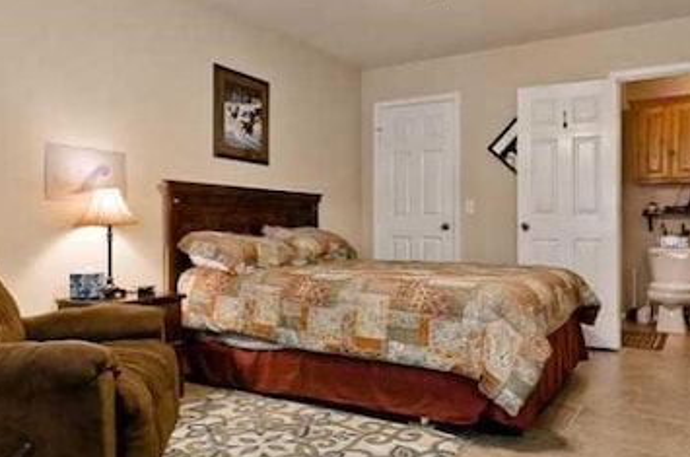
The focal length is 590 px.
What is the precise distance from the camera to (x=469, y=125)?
5140mm

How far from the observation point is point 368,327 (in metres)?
2.88

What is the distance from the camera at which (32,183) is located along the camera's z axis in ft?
9.91

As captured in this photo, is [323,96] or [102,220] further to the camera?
[323,96]

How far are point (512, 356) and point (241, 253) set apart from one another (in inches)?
65.9

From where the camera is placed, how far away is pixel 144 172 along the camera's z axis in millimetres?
3626

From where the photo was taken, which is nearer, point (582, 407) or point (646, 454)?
point (646, 454)

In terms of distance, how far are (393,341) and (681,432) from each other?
136 cm

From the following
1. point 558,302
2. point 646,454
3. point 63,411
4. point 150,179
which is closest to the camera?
point 63,411

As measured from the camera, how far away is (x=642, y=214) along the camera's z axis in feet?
19.2

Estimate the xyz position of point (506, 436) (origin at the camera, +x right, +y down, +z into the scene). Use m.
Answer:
(0.72, 0.92, 2.67)

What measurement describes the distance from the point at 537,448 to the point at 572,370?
1218 millimetres

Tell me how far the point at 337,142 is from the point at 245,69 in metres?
1.29

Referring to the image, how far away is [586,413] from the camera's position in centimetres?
297

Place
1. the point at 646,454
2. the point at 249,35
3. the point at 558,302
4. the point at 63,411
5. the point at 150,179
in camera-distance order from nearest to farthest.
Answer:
1. the point at 63,411
2. the point at 646,454
3. the point at 558,302
4. the point at 150,179
5. the point at 249,35

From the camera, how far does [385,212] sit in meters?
5.59

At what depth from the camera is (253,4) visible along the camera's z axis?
13.2 feet

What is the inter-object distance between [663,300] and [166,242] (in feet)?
14.0

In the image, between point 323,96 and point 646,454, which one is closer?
point 646,454

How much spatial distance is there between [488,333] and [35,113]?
246 cm

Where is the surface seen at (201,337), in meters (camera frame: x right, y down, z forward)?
(-0.83, 0.62, 3.49)

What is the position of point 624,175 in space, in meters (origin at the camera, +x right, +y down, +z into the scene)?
(2.81, -0.53, 5.86)

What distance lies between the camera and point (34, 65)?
9.89 ft
